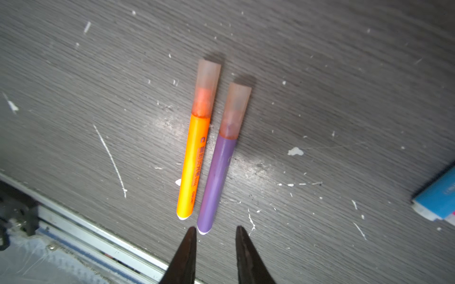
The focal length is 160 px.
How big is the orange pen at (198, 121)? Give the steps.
Actual size ≈ 12.8 cm
Opposite edges: (180, 219), (210, 61)
Size in pixels = √((210 − 180)² + (219 − 61)²) = 161 px
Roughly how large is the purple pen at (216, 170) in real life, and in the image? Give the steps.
Actual size ≈ 12.8 cm
Opposite edges: (199, 232), (241, 85)
Size in pixels = √((241 − 199)² + (232 − 85)²) = 153 px
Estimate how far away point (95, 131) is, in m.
0.155
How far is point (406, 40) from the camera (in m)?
0.091
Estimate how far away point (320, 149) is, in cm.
12.0
